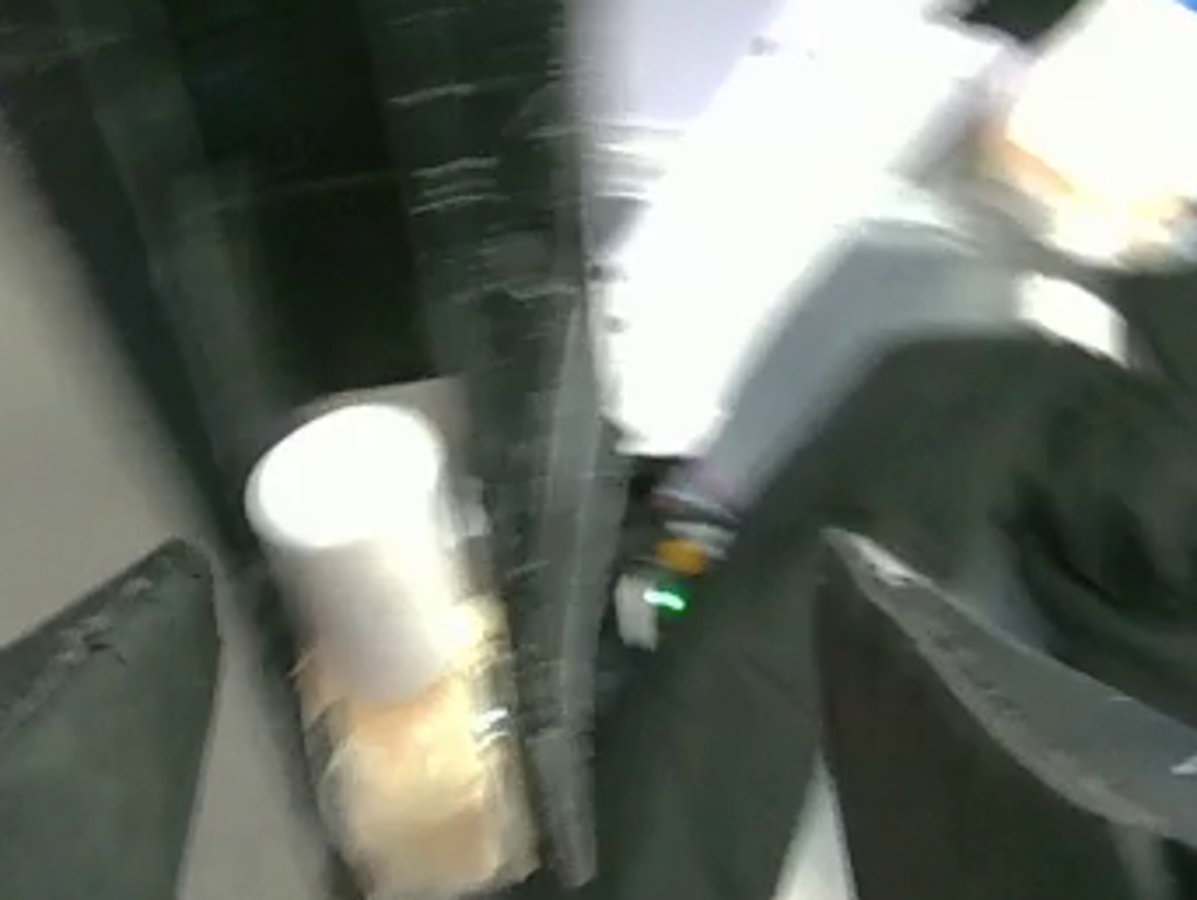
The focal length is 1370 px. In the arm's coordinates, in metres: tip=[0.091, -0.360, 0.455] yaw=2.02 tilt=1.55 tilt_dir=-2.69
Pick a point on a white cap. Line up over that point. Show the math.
White cap: pixel (348, 499)
Going straight down, the gripper lands at: (495, 630)
Gap right in the picture ≈ -0.018 m
Gap up in the picture ≈ -0.002 m
Picture right, in the arm's axes = (cos(yaw), sin(yaw)) = (cos(2.02), sin(2.02)) = (-0.434, 0.901)
Picture up, in the arm's axes = (-sin(yaw), cos(yaw)) = (-0.901, -0.434)
Move = gap right × picture right + gap up × picture up = -0.018 × (-0.434, 0.901) + (-0.002) × (-0.901, -0.434) = (0.010, -0.015) m
Goal = tip + move = (0.091, -0.360) + (0.010, -0.015) = (0.101, -0.375) m
Length of the move = √(0.010² + (-0.015)²) = 0.018 m
Lined up before moving (within 0.02 m)? 0.018 < 0.02, so yes
